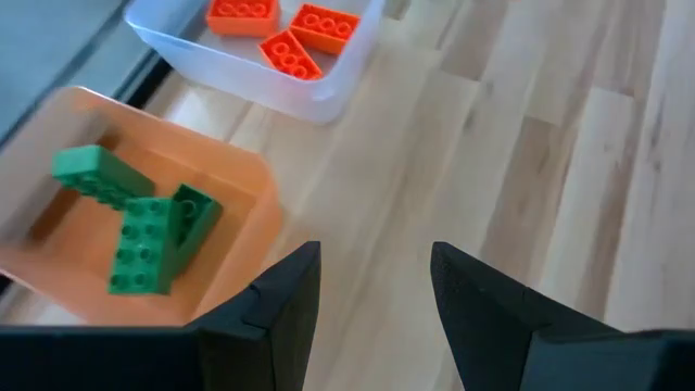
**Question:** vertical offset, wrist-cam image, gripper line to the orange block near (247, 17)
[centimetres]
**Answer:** 10.2 up

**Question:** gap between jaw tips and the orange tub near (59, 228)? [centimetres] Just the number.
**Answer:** 29.9

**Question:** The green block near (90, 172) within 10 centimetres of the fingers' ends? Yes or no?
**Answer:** No

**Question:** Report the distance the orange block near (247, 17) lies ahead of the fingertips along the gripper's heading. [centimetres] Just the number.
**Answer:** 26.4

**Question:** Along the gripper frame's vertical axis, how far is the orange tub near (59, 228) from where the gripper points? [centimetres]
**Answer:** 6.3 down

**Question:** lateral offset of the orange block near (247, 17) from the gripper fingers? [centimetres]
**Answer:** 10.6 left

